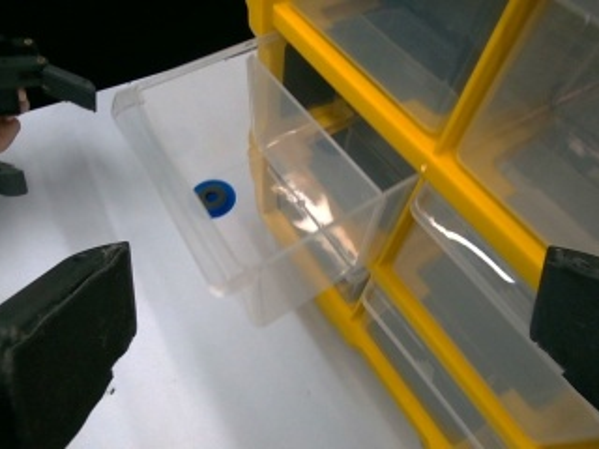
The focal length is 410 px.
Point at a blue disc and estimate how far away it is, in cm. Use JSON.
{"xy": [216, 193], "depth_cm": 25.5}
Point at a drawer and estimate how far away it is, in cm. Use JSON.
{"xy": [465, 425], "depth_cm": 22.3}
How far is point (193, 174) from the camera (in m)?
0.265
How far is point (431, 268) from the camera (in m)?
0.207
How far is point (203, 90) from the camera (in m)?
0.224
